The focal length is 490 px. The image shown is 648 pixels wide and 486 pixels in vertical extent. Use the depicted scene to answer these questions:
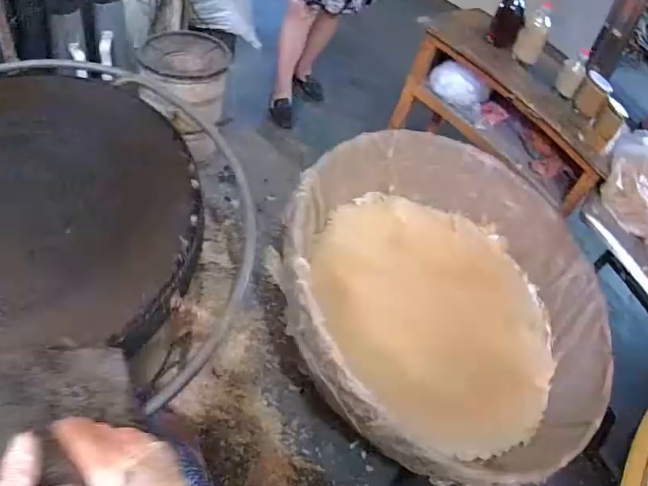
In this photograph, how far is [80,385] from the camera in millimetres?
463

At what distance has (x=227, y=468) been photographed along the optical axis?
3.161 ft

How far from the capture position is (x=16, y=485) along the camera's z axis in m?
0.275

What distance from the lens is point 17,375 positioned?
1.379 ft

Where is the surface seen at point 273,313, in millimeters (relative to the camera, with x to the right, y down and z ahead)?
(-128, 177, 1228)

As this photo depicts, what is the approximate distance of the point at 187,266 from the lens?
63.0 cm

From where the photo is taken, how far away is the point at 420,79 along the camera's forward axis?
3.915 ft

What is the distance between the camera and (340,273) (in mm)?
1107

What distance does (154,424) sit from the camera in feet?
3.174

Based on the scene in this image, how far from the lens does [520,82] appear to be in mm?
1092

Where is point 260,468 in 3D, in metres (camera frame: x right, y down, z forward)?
(-0.118, 0.491, 0.986)
